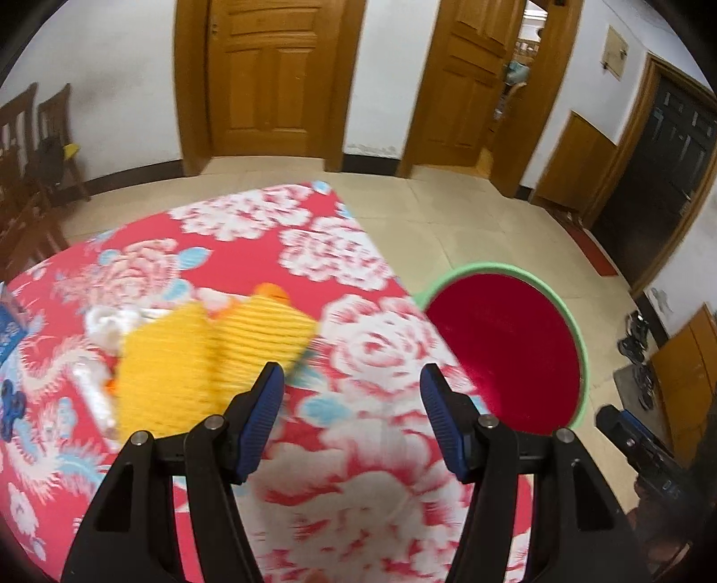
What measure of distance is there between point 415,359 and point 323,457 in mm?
100

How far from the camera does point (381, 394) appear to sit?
18.4 cm

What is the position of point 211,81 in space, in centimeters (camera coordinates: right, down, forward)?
(-89.7, -129.8, 114.9)

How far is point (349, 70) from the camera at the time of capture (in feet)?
3.540

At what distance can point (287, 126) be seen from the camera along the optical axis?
1.489 meters

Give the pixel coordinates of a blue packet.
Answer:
(10, 326)

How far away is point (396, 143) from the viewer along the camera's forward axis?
4.800ft

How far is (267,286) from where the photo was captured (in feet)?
0.672

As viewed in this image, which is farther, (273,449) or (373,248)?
(373,248)

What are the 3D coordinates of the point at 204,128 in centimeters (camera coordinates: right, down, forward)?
(-98.4, -105.9, 134.8)

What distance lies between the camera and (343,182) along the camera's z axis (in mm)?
1487

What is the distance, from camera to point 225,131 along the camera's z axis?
143.7cm

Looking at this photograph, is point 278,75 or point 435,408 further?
point 278,75

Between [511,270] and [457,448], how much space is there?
318 millimetres

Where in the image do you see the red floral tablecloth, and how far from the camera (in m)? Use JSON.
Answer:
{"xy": [350, 252], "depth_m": 0.277}

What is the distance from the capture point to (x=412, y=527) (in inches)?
4.85

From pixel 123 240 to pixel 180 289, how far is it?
0.143m

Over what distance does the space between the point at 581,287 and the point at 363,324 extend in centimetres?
170.4

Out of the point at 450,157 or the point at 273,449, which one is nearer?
the point at 273,449
